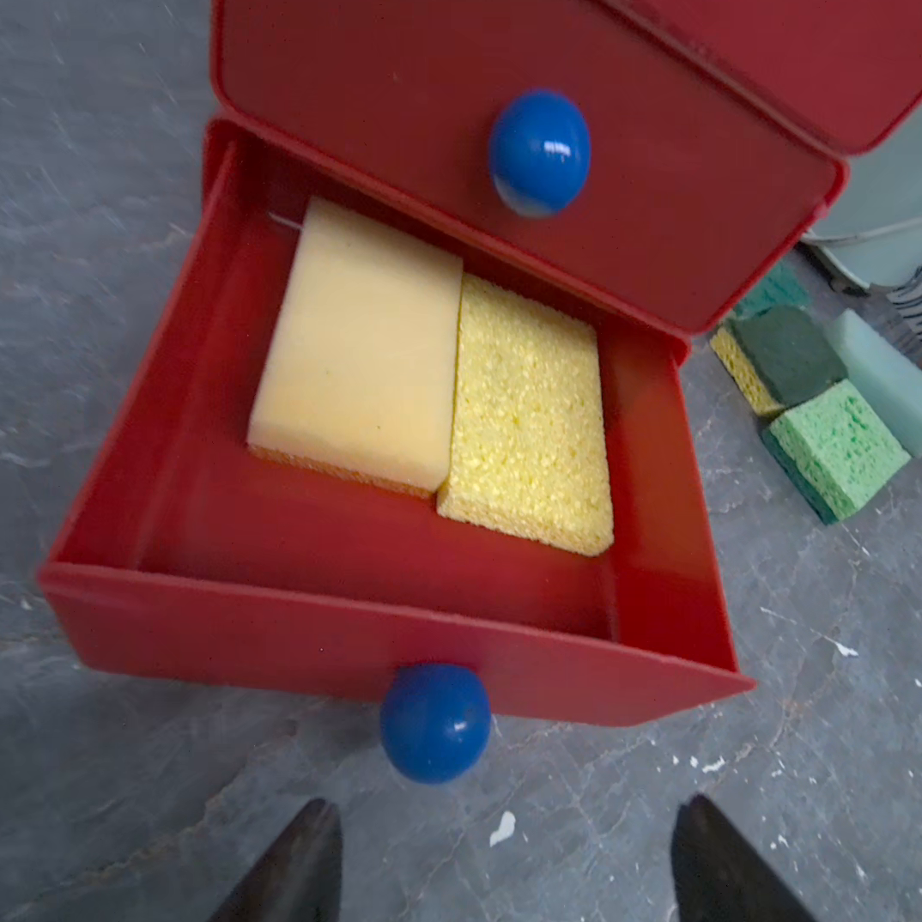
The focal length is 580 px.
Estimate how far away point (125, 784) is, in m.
0.151
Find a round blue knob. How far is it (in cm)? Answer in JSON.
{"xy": [541, 136], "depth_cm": 16.2}
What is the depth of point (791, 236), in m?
0.202
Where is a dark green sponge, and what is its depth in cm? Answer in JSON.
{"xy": [798, 366], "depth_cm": 39.9}
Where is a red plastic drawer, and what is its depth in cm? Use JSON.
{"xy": [283, 598], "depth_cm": 12.3}
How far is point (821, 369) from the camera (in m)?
0.414
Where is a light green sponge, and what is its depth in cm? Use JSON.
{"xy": [827, 440], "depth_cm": 37.0}
